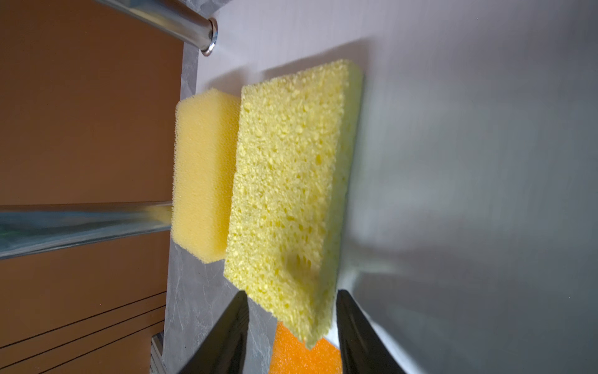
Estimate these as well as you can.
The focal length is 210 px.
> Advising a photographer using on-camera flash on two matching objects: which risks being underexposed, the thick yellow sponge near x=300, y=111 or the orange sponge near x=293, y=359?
the orange sponge
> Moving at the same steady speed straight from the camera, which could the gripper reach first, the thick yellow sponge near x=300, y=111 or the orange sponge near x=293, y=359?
the thick yellow sponge
